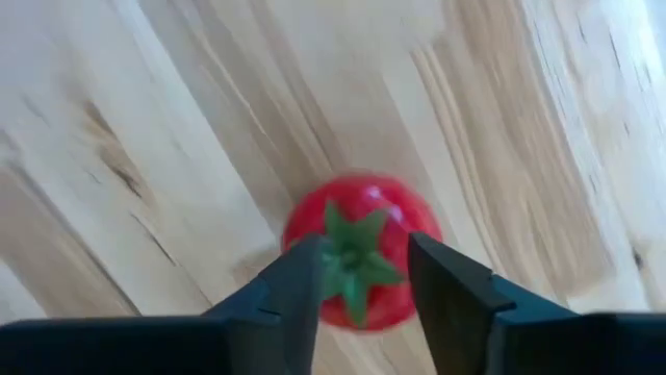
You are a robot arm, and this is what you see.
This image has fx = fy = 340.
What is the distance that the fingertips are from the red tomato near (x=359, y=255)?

Around 0.4 in

